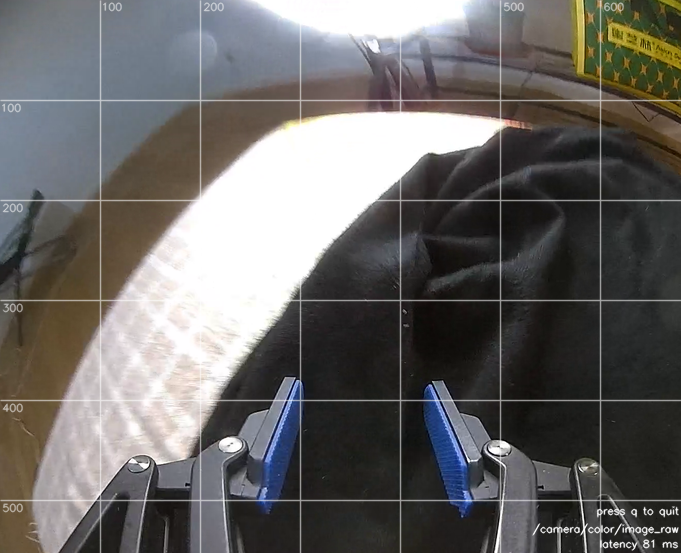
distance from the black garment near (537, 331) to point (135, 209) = 1658 millimeters
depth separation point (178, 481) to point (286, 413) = 34 millimeters
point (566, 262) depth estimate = 137 millimeters
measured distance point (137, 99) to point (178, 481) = 2621 millimeters
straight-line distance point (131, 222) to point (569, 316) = 1583 millimeters
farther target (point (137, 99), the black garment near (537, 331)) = Point (137, 99)
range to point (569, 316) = 125 millimeters
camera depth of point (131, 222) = 1248 millimeters
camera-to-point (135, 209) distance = 1315 millimeters
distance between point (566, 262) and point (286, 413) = 150 millimeters
